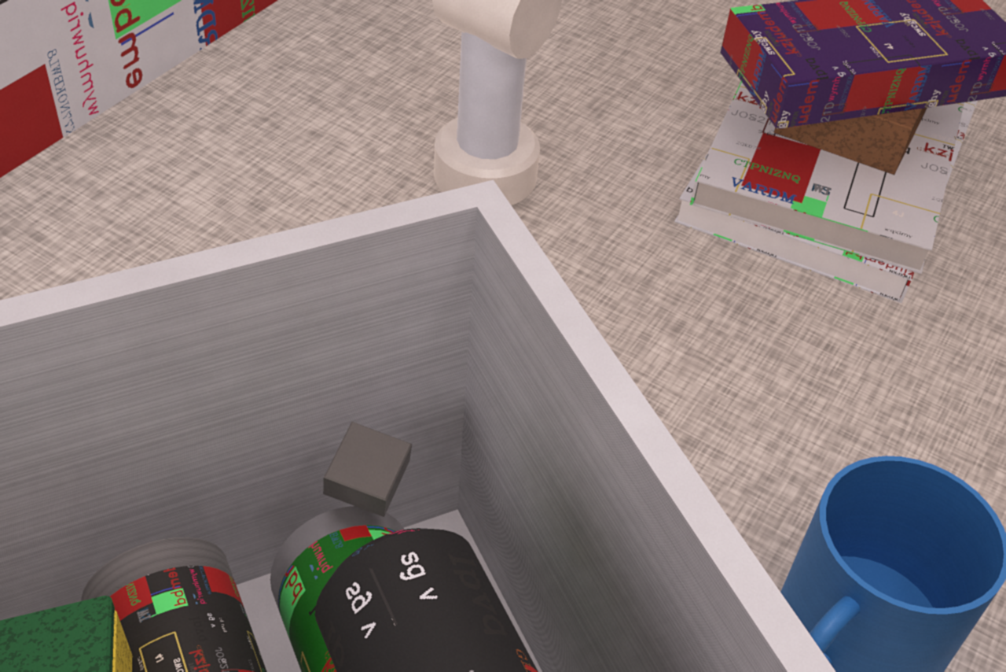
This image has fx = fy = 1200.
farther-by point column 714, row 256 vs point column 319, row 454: 25 centimeters
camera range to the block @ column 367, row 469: 53 centimeters
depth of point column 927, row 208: 81 centimeters
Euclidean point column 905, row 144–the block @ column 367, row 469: 47 centimeters
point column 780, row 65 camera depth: 77 centimeters
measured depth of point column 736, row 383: 74 centimeters
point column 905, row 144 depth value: 81 centimeters
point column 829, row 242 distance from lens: 81 centimeters
